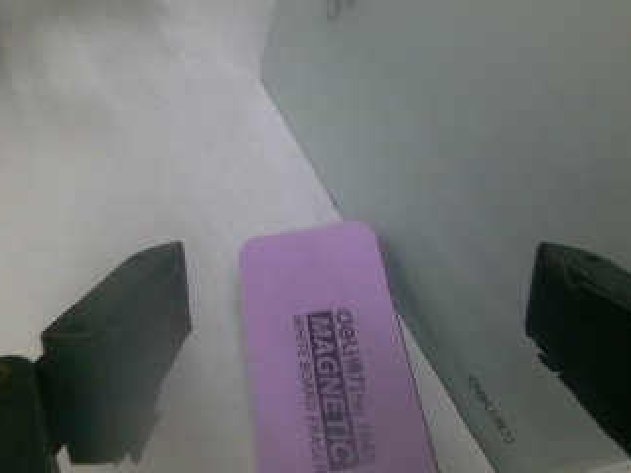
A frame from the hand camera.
the spot at pixel (420, 426) range from camera = 4.9 inches
estimated 3D distance, the spot at pixel (290, 454) to the spot at pixel (428, 245) = 3.1 inches
depth of the spot at pixel (217, 353) = 6.5 inches
the spot at pixel (428, 245) camera range = 5.8 inches
point-to-point distance the spot at pixel (217, 353)–the spot at pixel (103, 119) = 5.6 inches
the spot at pixel (290, 454) depth value = 4.8 inches
